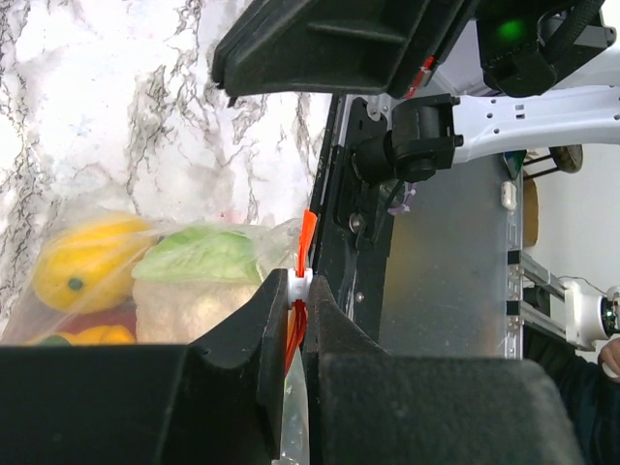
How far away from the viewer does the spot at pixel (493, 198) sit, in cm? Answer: approx. 80.8 cm
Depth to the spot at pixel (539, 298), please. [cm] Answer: approx. 88.2 cm
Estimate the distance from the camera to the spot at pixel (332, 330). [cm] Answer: approx. 8.9 cm
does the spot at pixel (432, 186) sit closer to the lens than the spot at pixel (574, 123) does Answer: no
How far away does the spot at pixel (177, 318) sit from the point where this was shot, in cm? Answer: approx. 19.6 cm
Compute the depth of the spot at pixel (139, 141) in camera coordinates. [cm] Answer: approx. 34.4 cm
